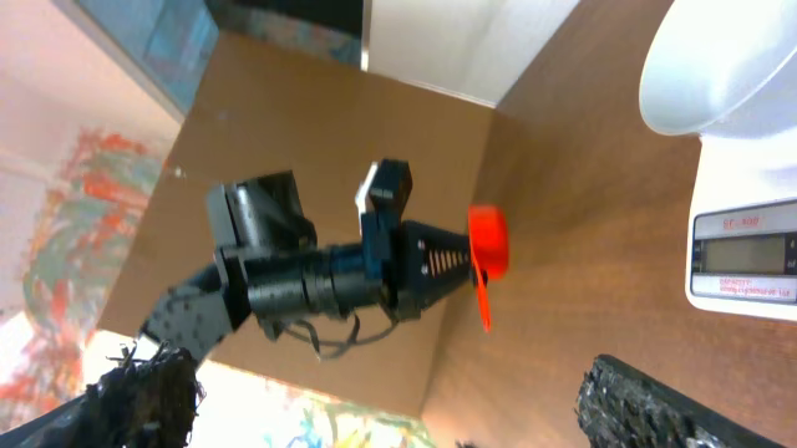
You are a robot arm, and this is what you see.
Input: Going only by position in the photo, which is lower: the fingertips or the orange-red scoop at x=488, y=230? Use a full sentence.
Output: The fingertips are lower in the photo.
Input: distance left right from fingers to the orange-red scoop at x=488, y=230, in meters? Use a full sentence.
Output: Laterally, the orange-red scoop at x=488, y=230 lies away from the gripper tips by 0.066 m to the right.
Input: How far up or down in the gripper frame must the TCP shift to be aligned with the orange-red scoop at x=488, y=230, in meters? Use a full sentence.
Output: The TCP, moving up or down in the tool frame to center on the orange-red scoop at x=488, y=230, needs to go 0.054 m down.
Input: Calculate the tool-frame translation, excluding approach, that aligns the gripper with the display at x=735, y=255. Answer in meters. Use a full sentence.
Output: To line the gripper up with the display at x=735, y=255 in its own frame, it should move 0.205 m to the right and 0.047 m down.
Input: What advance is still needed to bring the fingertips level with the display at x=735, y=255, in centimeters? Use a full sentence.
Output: Measured along the approach axis, the fingertips are short of the display at x=735, y=255 by 14.2 cm.
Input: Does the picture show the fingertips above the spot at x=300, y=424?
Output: Yes.
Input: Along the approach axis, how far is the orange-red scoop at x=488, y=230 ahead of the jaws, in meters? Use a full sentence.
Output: The fingertips would draw level with the orange-red scoop at x=488, y=230 after a forward move of 0.191 m.
